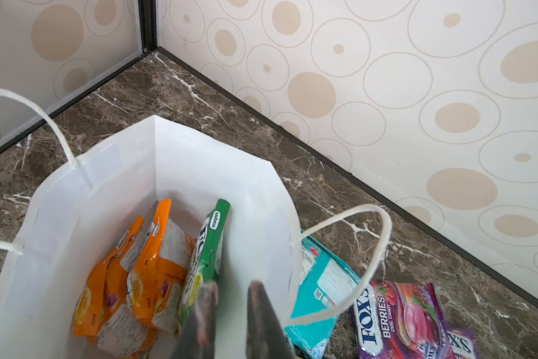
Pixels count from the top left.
Poking the orange snack packet at (157, 274) so it drifts away from the teal packet at (329, 279): right or left side, as the camera sees it?
Right
Would shifting the gripper slightly rightward, as seen by the camera, bring it nearer to the orange snack packet at (157, 274)?
No
Which side of the green packet at (204, 269), right or left in the camera view, faces away from the teal packet at (329, 279)?
Left
Would the teal packet at (329, 279) lead if the teal packet at (329, 279) and the green packet at (204, 269) got reeled in toward the camera together?
No
